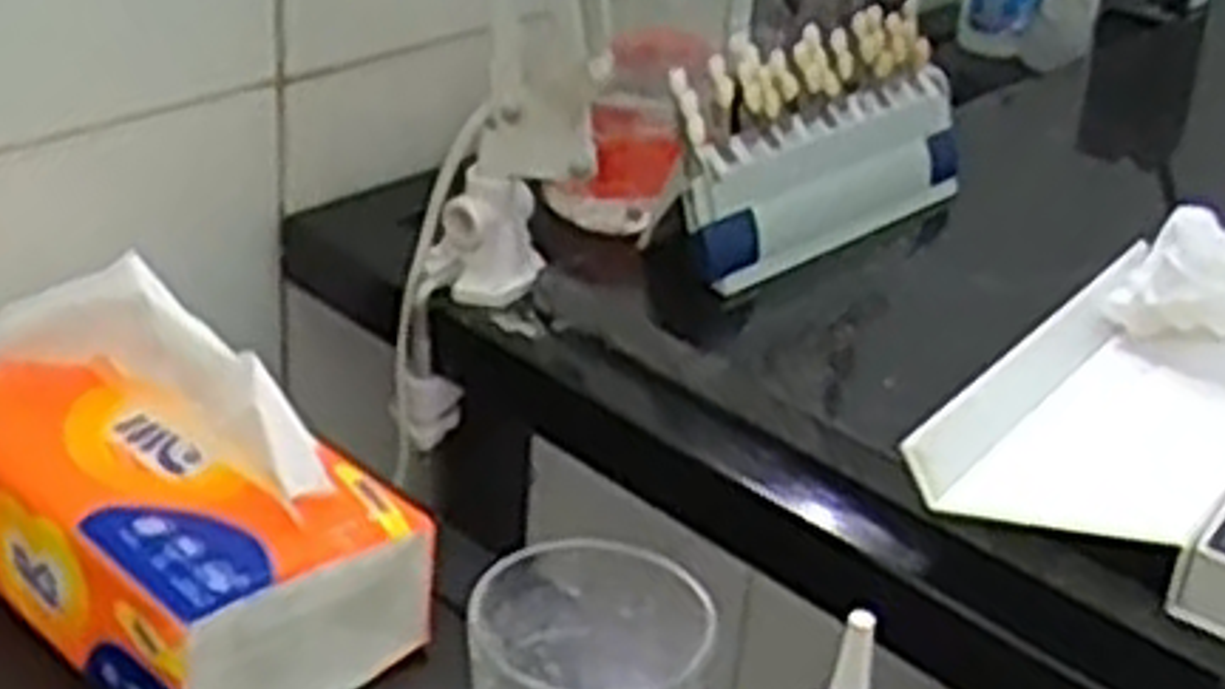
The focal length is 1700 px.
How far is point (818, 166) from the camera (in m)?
0.709
